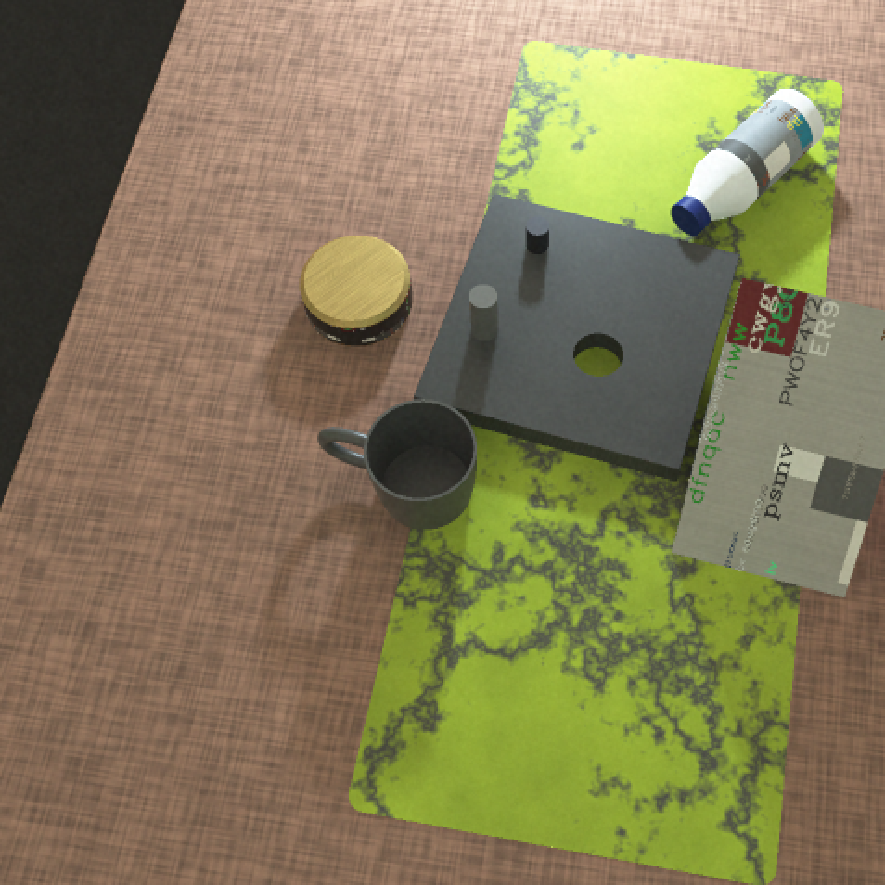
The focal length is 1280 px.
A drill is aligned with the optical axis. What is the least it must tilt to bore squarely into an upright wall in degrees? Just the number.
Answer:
63
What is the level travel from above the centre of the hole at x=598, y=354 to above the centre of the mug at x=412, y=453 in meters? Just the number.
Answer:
0.162
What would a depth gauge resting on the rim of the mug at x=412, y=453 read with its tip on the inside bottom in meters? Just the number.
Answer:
0.060
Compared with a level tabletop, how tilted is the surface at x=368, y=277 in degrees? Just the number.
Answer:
0
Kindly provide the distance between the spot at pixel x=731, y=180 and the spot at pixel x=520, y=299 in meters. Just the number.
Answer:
0.191
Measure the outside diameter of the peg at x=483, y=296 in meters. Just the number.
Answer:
0.021
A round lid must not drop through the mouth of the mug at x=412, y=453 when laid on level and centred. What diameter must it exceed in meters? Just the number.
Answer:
0.074
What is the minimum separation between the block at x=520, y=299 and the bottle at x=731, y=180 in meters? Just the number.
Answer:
0.008
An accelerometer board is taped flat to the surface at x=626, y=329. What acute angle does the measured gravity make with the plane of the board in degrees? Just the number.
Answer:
90
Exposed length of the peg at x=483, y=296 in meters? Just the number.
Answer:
0.046
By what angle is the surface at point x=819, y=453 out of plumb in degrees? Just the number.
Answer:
45
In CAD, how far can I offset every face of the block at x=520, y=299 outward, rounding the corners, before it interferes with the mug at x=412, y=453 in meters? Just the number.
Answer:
0.022
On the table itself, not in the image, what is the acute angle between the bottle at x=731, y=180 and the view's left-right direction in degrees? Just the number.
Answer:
45
